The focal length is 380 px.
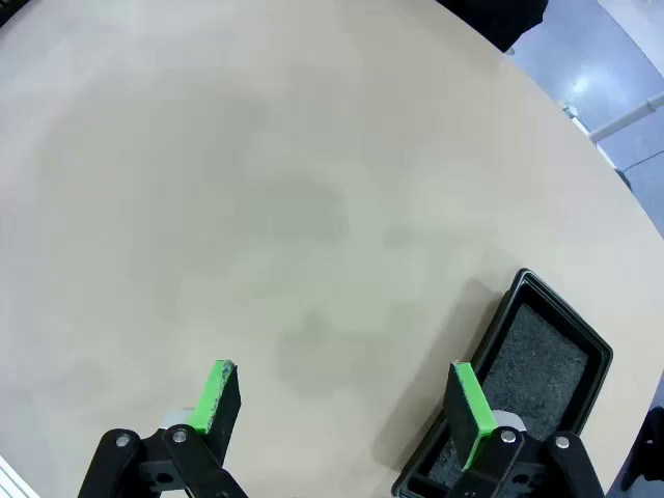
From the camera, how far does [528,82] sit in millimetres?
322

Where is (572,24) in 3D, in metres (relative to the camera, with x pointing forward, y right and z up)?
(1.344, 1.206, 1.188)

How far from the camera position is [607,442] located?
279 millimetres

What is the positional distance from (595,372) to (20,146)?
1.770 feet

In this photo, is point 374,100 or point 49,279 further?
point 374,100

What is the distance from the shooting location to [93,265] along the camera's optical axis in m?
0.231

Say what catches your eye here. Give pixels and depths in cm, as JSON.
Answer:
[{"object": "black tray", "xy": [534, 363], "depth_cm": 26.3}]

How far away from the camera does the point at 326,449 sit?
0.788ft

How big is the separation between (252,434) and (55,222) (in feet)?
0.709

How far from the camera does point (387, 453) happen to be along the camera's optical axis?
246mm

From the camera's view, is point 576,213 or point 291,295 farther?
point 576,213

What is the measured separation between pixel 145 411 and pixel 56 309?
0.331 ft

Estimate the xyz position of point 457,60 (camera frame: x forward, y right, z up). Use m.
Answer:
(0.308, 0.117, 0.188)

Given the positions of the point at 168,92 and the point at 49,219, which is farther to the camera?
the point at 168,92

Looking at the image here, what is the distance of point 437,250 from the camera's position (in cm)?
27.5

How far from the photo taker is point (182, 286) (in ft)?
0.789

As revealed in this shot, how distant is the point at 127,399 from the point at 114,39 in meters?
0.305

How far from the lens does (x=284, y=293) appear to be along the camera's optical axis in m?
0.252
